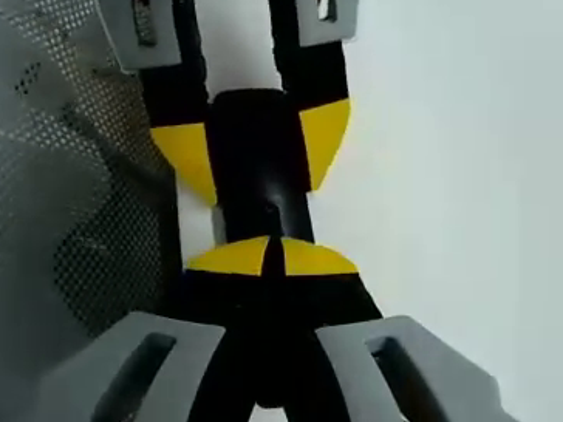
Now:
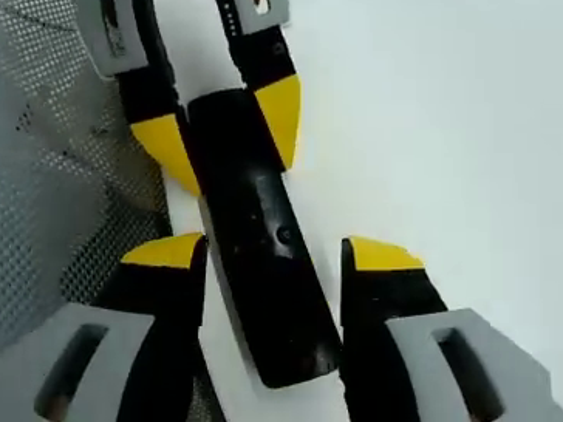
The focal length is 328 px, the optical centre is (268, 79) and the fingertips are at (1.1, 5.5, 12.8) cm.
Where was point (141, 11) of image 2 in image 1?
out of view
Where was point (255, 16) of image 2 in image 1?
[317, 25]
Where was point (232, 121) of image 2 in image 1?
[262, 130]
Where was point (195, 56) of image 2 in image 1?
[225, 41]
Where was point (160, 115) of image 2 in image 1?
[187, 123]
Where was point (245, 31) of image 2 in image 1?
[302, 43]
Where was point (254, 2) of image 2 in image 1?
[317, 7]
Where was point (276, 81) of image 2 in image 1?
[325, 103]
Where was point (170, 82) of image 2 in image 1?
[201, 79]
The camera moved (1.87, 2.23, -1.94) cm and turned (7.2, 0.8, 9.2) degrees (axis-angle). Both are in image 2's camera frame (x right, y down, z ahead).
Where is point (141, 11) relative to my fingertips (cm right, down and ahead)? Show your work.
Match in image 1: out of view, so can't triangulate
Depth ≈ 13.8 cm
Right of the camera ≈ -5.7 cm
Down from the camera ≈ -3.1 cm
Offset = (right, down, depth) - fingertips = (-5.7, -3.1, 13.8) - (1.1, 5.5, 12.8) = (-6.8, -8.6, 1.0) cm
Between the fingers? no
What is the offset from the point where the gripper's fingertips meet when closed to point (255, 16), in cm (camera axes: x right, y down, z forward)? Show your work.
Match in image 1: (317, 25)
Lens distortion: small
Corrected for the turn = (317, 25) rotated by (-7.2, -0.8, -9.2) degrees = (306, 60)
Disparity in x = 306 - 255 = 51 px
Pixels from centre = 306 - 268 = 38 px
Depth = (focal length × move right - pixels from centre × move ahead) / disparity = (328 × 1.87 - 38 × (-1.94)) / 51 = (613.36 - (-73.72)) / 51 = 687.08 / 51 = 13.5 cm
Right of the camera = (x - centre x) × depth / focal length = (255 - 268) × 13.5 / 328 = -0.5 cm
Down from the camera = (y - centre y) × depth / focal length = (16 - 79) × 13.5 / 328 = -2.6 cm
Offset = (right, down, depth) - fingertips = (-0.5, -2.6, 13.5) - (1.1, 5.5, 12.8) = (-1.6, -8.1, 0.7) cm
Between the fingers? no
